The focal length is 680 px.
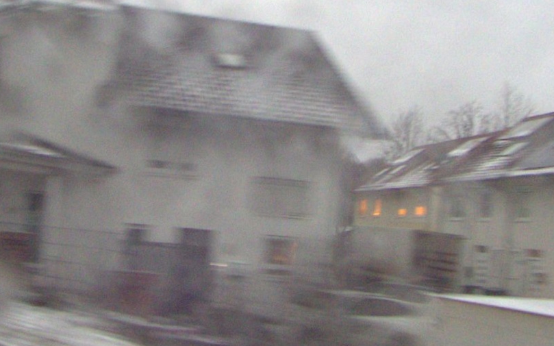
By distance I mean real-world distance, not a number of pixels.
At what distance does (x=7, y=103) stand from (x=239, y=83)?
679 centimetres

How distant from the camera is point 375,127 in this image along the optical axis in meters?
20.2

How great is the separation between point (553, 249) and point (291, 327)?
2736cm

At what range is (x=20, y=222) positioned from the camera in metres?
17.6

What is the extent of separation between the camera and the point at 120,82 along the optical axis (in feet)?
61.2

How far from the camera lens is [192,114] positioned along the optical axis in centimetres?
1817

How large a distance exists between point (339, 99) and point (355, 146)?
7.61 ft

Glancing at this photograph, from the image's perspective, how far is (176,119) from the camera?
62.3ft

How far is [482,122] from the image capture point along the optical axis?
69168mm

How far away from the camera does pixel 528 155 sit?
3538 cm

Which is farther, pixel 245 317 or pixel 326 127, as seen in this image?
pixel 326 127

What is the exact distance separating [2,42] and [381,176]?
139 feet

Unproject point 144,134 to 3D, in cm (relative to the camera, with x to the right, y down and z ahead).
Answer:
(-375, -103, 1872)

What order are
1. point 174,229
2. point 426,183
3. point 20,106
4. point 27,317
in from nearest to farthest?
point 27,317 < point 20,106 < point 174,229 < point 426,183

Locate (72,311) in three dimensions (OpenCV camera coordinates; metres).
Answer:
(-2.48, 1.60, 7.86)

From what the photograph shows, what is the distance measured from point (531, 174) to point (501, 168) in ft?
12.3

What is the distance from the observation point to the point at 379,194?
2136 inches

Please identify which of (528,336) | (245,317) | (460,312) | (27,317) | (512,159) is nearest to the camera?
(245,317)

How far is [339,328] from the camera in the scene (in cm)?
668

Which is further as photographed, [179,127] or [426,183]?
[426,183]

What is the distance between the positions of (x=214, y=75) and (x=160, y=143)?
121 inches

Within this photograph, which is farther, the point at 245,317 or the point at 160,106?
the point at 160,106

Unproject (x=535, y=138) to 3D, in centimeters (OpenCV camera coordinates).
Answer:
(1337, -170, 3769)
